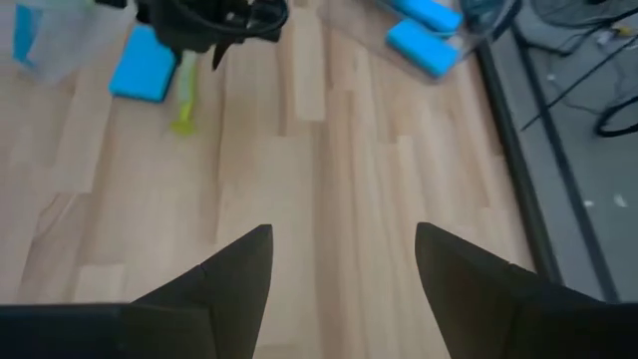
what correction lines the end effector up with the blue sponge at pixel (141, 80)? horizontal and vertical
Answer in a sentence.
The move is 231 millimetres to the left and 33 millimetres up.
How far should the end effector advance along its axis to be level with the blue sponge at pixel (141, 80)? Tell me briefly.
Around 327 millimetres forward.
